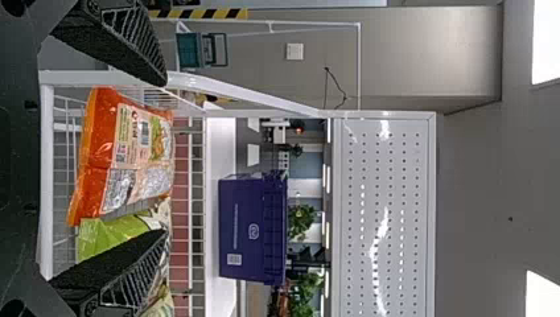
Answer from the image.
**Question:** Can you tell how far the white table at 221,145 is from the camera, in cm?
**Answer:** ~147.8 centimeters

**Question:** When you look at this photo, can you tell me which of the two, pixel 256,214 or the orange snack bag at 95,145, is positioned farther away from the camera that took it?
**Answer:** pixel 256,214

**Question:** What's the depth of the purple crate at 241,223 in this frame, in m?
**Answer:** ~1.416 meters

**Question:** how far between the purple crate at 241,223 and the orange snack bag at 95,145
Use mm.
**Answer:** ~1149 millimeters

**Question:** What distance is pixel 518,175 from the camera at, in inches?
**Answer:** ~75.6 inches

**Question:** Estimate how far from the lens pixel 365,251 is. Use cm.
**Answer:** ~54.3 centimeters

